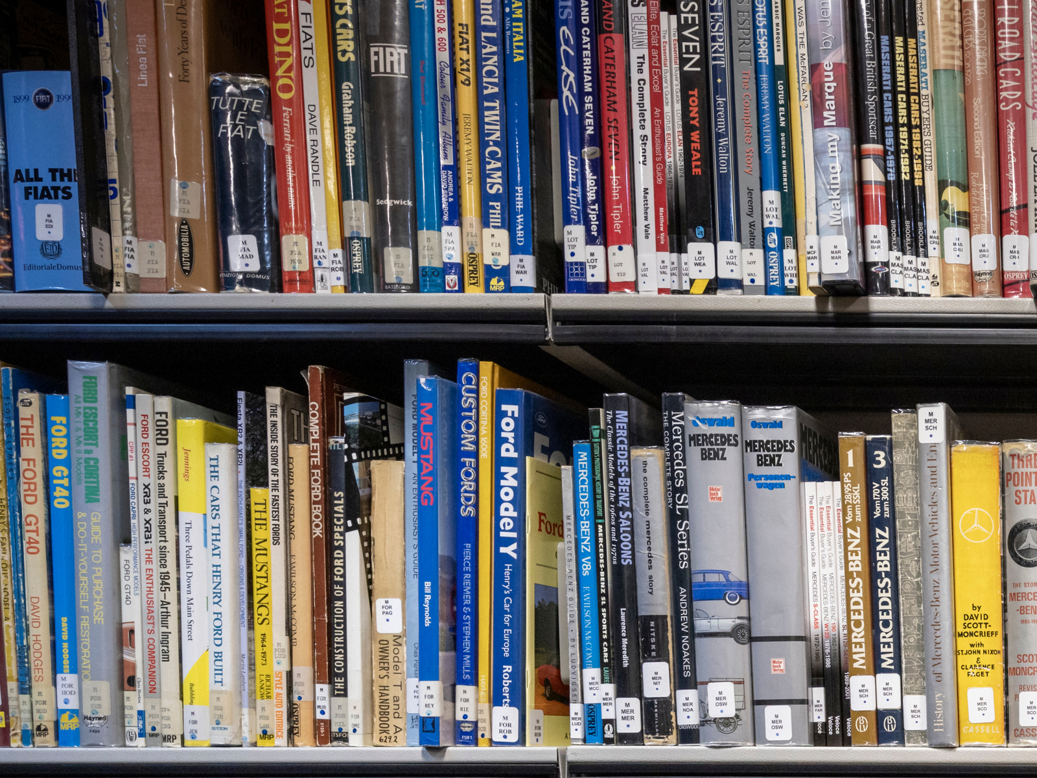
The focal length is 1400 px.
### Give your best guess for how wide the grey book spine at <719, 570> is.
roughly 4.0 centimetres

### I need the length of the black book spine at <682, 570>.
roughly 26.4 centimetres

### What's the biggest dimension of the yellow book at <195, 565>?
roughly 25.5 centimetres

### Find the depth of the white book at <224, 594>.
roughly 110.0 centimetres

